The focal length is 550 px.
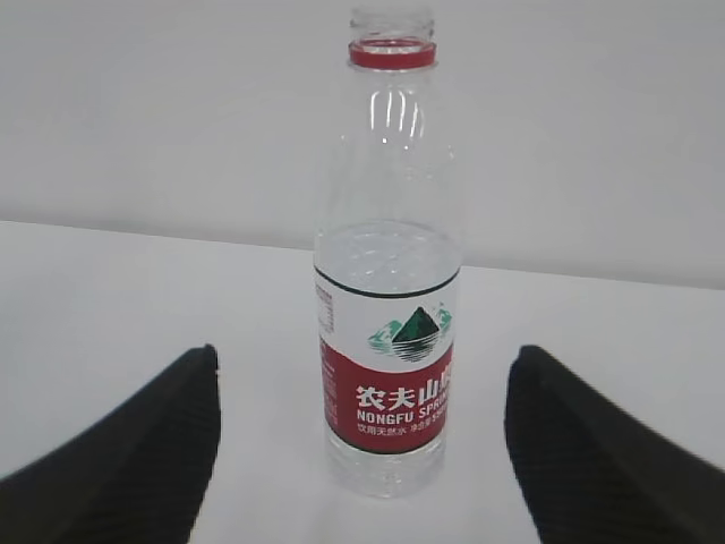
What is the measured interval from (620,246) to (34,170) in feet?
1.79

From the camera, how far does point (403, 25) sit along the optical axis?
0.19 meters

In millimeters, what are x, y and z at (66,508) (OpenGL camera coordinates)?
(-34, -30, -65)

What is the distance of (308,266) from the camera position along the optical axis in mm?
484

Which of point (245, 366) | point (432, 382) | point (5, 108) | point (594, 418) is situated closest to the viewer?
point (594, 418)

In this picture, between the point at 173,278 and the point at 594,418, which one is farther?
the point at 173,278

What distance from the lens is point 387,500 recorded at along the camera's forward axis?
0.28 meters

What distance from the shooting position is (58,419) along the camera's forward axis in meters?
0.33

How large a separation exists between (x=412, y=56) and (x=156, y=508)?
15.7cm

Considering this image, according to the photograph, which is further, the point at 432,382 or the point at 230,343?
the point at 230,343

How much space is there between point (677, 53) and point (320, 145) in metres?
0.27

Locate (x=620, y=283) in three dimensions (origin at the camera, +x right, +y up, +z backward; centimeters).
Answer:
(20.9, -2.7, -45.8)

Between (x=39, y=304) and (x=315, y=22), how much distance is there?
307 mm

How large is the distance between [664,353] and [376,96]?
0.973ft

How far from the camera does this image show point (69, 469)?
7.2 cm

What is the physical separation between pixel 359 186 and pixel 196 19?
0.31 meters

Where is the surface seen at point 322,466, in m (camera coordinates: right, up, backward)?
(-0.023, -0.117, -0.303)

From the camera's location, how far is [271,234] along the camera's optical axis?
1.743 ft

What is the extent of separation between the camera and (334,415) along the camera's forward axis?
26.6cm

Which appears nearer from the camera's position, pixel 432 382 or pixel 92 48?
pixel 432 382

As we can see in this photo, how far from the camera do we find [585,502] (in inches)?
3.24

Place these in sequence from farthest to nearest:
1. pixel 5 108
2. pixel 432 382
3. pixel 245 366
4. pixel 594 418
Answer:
1. pixel 5 108
2. pixel 245 366
3. pixel 432 382
4. pixel 594 418

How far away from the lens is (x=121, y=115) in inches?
19.52
